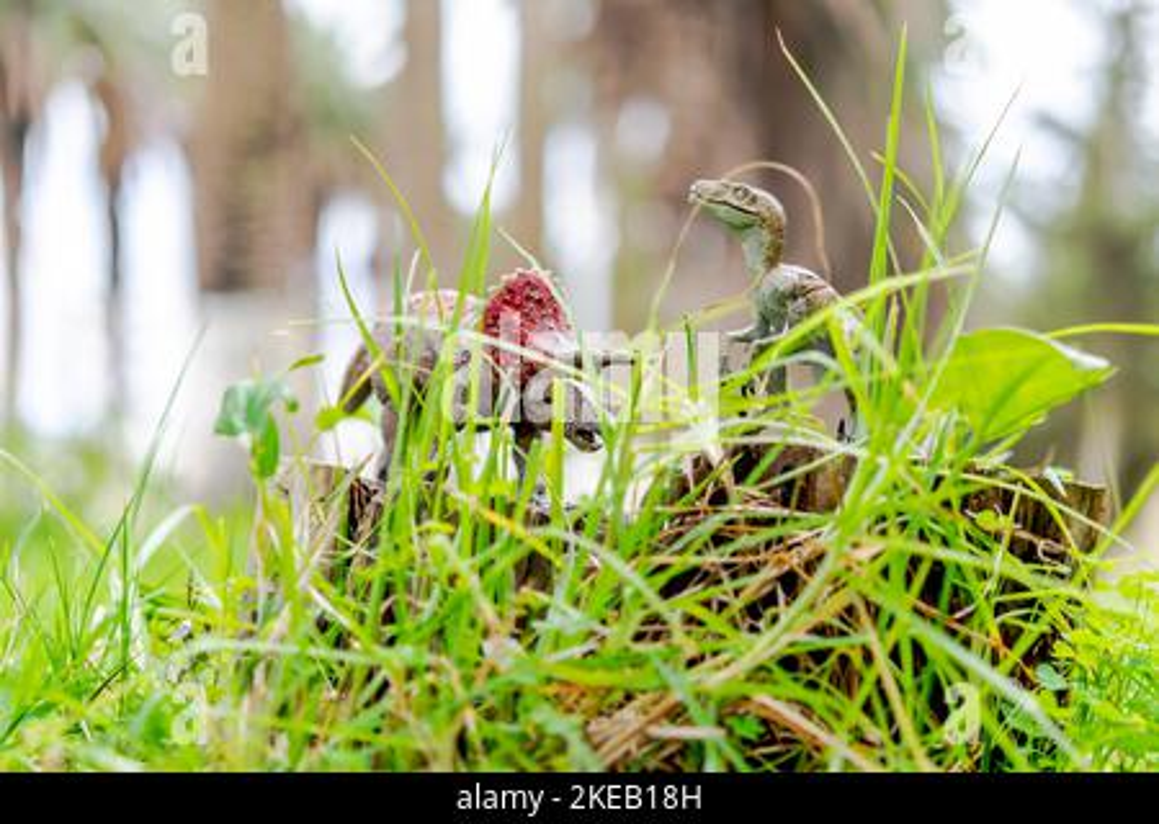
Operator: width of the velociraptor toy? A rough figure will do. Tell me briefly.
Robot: Approximately 0.04 metres.
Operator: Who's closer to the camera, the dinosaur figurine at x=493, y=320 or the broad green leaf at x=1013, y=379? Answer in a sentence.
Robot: It looks like the broad green leaf is nearer.
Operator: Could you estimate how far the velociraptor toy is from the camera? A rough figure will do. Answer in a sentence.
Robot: It's 0.98 metres away.
